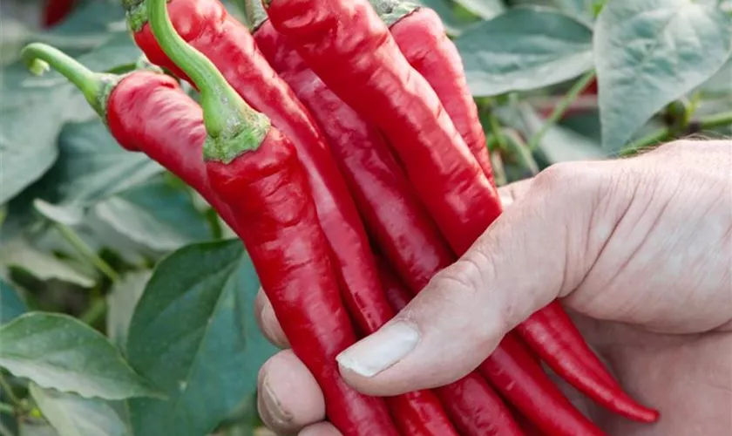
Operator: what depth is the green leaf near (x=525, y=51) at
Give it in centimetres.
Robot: 45
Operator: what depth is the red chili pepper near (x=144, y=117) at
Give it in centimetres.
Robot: 36
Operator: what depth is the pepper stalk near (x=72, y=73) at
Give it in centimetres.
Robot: 38
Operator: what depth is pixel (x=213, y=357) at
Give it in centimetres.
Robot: 42
